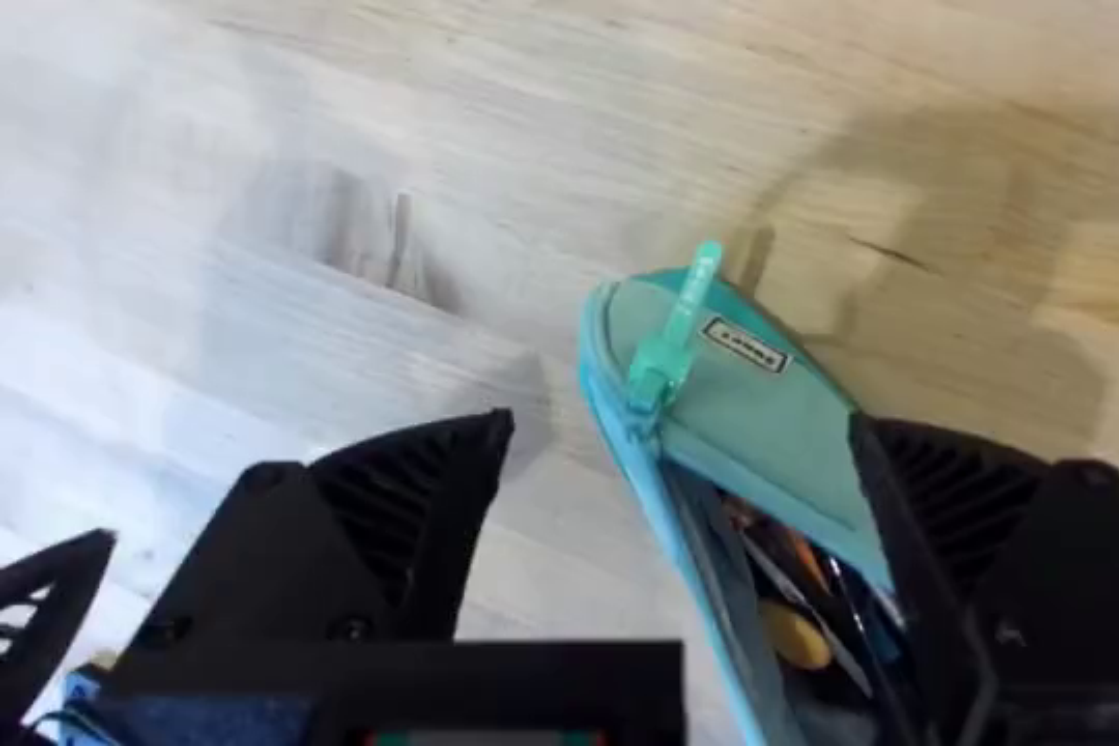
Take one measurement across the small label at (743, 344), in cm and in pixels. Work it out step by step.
Physical size ≈ 3.3 cm
Opposite edges: (707, 325), (784, 366)
Apparent size = sqrt((784 - 707)^2 + (366 - 325)^2) = 87 px
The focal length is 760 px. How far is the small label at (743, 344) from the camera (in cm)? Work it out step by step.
Distance = focal length * physical size / apparent size = 760 * 3.3 / 87 = 28.8 cm
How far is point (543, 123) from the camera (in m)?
0.330
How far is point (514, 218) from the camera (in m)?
0.341
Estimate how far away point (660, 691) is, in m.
0.107
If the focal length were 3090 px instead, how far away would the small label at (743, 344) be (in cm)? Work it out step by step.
Distance = focal length * physical size / apparent size = 3090 * 3.3 / 87 = 117.2 cm
